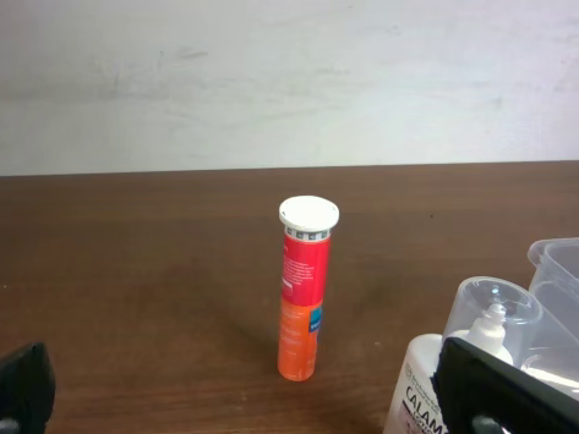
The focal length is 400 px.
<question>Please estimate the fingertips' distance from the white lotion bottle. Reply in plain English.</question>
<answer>Close to 5.3 inches.</answer>
